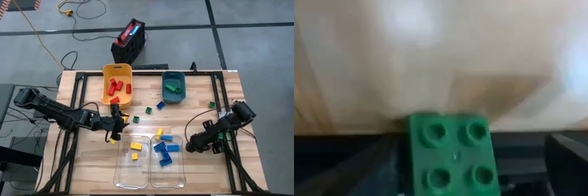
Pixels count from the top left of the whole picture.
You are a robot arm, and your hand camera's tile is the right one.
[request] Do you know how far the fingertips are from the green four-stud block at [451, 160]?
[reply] 1.6 cm
